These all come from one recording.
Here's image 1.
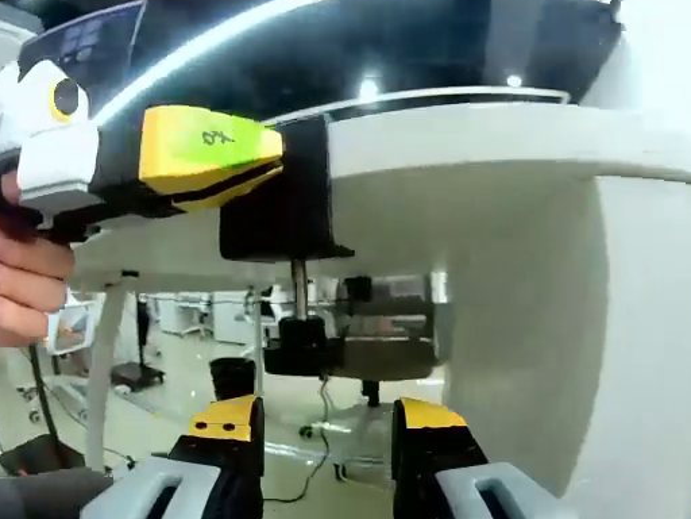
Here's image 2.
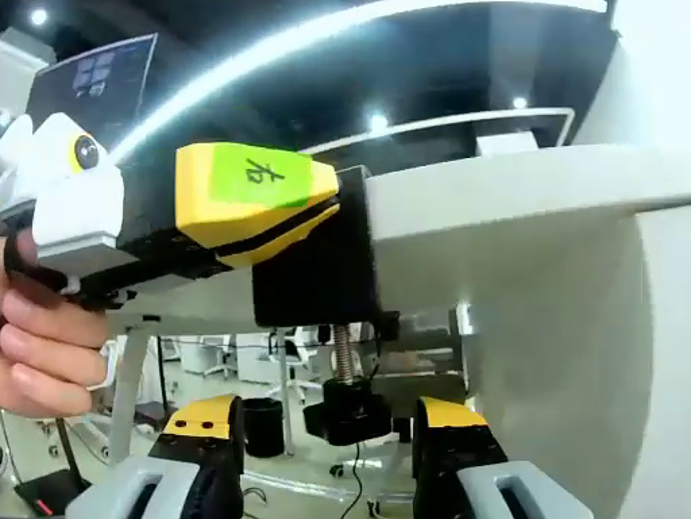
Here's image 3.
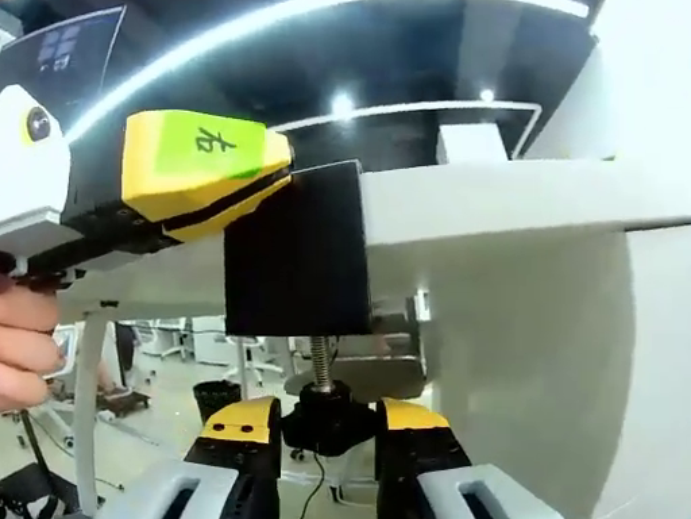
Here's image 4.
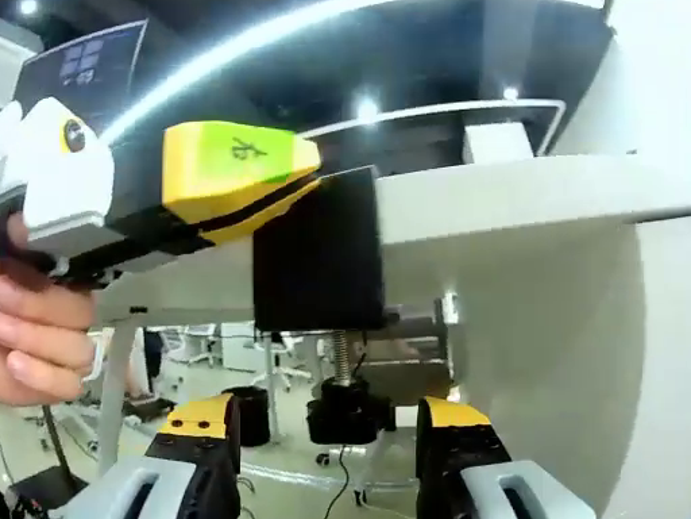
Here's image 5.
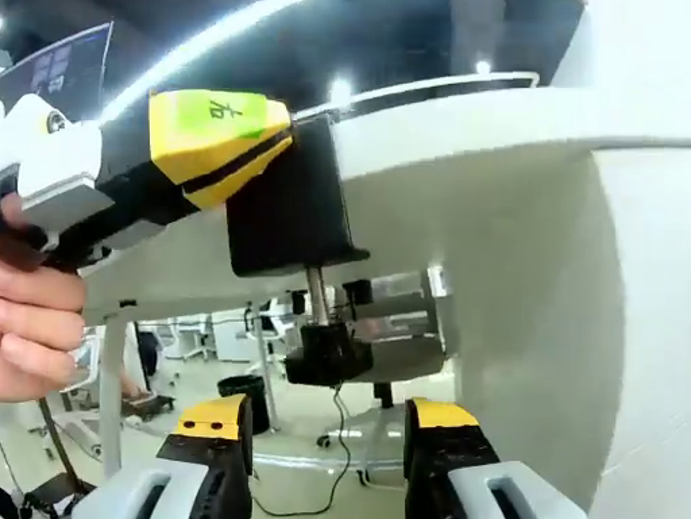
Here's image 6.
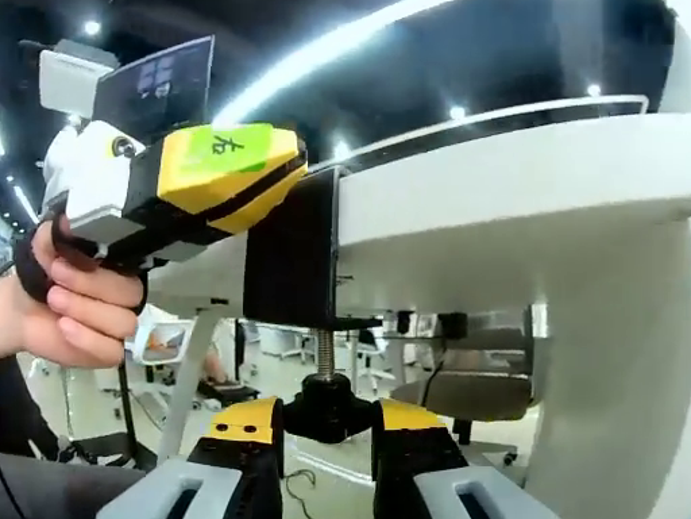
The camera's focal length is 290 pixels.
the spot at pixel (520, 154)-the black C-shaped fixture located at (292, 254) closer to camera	the spot at pixel (520, 154)
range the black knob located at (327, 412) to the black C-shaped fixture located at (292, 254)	6.1 cm
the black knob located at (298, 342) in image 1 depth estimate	11.9 cm
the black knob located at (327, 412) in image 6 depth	9.7 cm
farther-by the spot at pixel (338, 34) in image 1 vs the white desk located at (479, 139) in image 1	198.6 cm
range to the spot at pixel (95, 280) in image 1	46.5 cm
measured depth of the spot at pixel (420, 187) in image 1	11.1 cm
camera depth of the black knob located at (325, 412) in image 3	9.3 cm
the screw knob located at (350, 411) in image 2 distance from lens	10.1 cm
